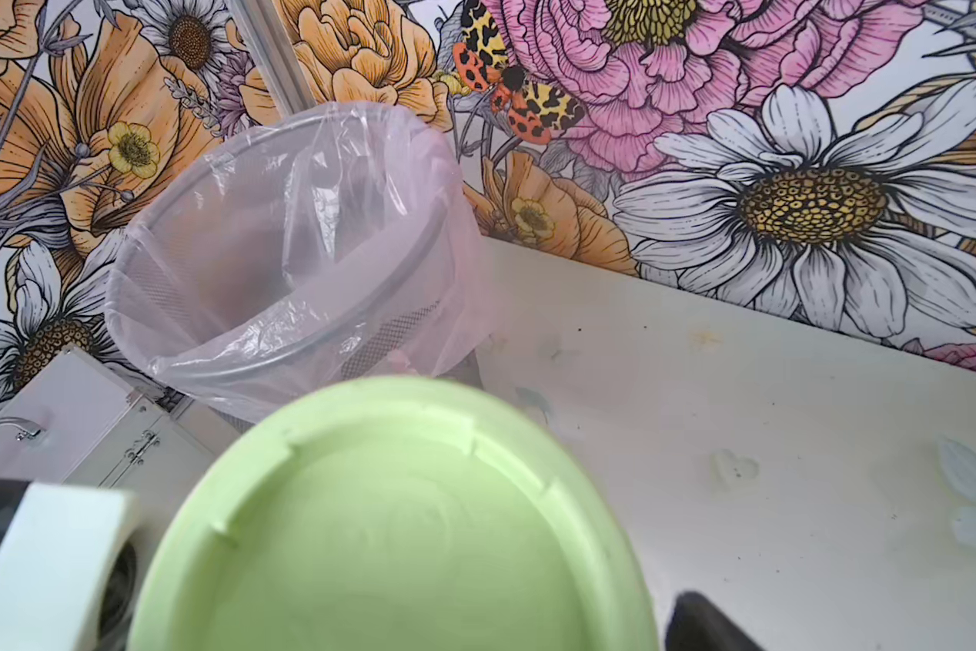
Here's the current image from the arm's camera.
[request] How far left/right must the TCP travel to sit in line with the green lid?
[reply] Left 0.006m.
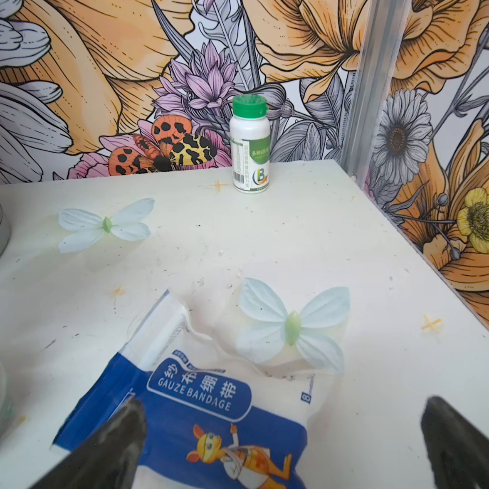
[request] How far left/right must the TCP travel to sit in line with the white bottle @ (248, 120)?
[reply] Left 0.045m.
